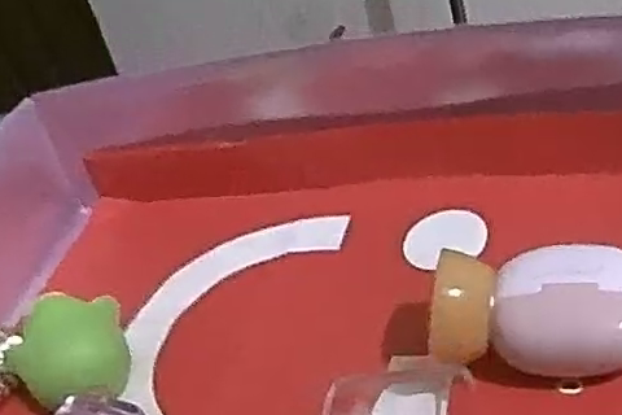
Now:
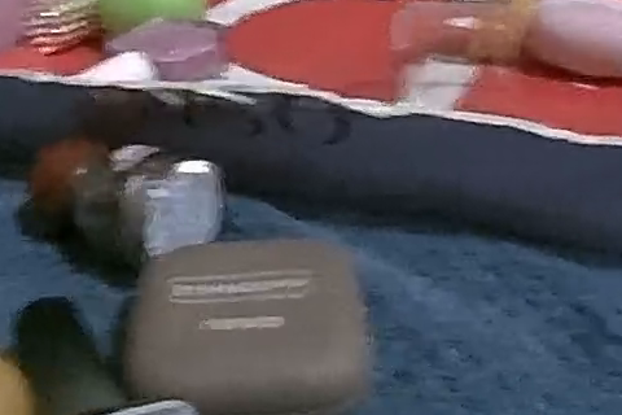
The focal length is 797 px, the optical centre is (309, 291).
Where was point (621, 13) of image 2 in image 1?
[603, 291]
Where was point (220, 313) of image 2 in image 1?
out of view
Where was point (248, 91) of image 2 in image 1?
out of view
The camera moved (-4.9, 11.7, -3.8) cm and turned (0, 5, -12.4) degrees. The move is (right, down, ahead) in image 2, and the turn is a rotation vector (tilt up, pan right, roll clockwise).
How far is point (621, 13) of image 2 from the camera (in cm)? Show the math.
In image 1: (603, 291)
Lens distortion: too large to triangulate
Depth ≈ 26.2 cm
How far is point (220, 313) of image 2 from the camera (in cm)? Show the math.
In image 1: out of view, so can't triangulate
Depth ≈ 15.7 cm
